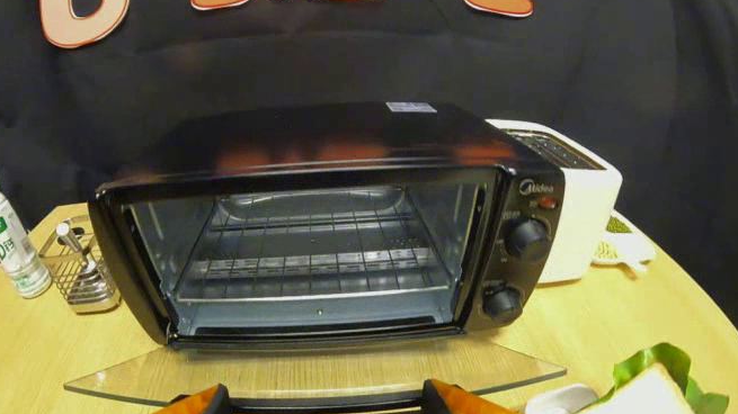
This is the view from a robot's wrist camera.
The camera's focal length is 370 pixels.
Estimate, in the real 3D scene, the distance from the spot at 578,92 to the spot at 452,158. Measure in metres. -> distance from the spot at 578,92 to the spot at 452,158 is roughly 0.693 metres
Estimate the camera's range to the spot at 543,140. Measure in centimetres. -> The camera sees the spot at 543,140 at a depth of 46.1 centimetres.
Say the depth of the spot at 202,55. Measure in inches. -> The distance between the lens and the spot at 202,55 is 23.3 inches.
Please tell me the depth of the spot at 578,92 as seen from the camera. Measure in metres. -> The spot at 578,92 has a depth from the camera of 0.713 metres.
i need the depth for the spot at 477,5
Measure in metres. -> The spot at 477,5 sits 0.597 metres from the camera.
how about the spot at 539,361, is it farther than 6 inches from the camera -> Yes.
